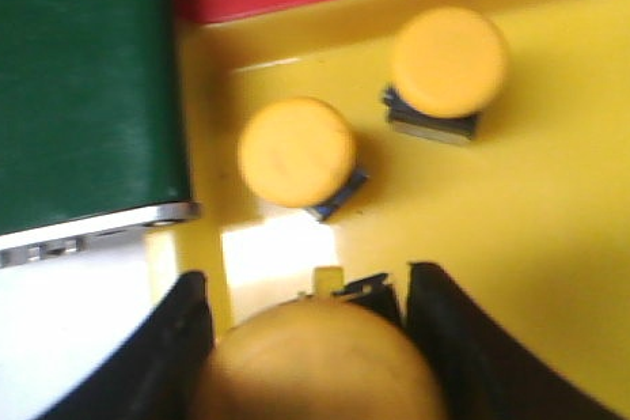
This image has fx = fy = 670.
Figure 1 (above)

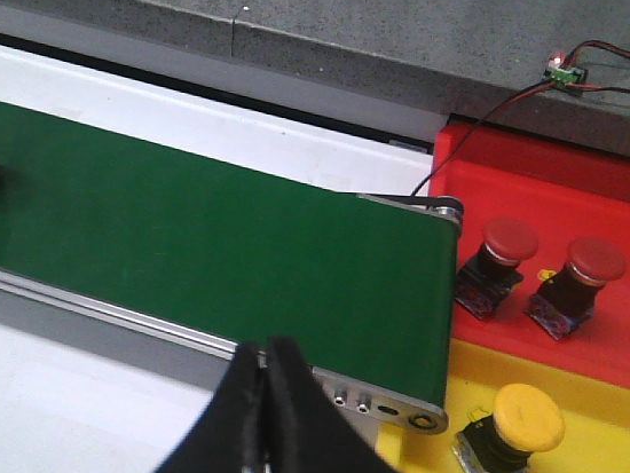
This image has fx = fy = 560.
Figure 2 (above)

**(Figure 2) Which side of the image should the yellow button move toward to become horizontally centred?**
Left

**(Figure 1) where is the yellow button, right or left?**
Right

